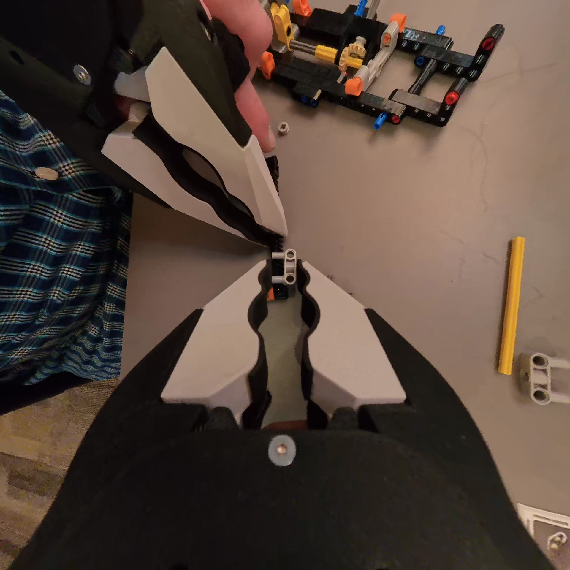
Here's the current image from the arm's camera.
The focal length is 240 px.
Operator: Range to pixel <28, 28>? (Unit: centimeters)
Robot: 8.2 centimeters
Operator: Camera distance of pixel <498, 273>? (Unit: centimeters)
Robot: 13.0 centimeters
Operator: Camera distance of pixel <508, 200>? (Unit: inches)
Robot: 5.2 inches
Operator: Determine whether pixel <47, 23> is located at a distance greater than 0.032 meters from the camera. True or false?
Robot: true
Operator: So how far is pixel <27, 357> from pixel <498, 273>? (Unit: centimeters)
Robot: 35.8 centimeters
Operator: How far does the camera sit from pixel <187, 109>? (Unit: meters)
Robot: 0.098 meters
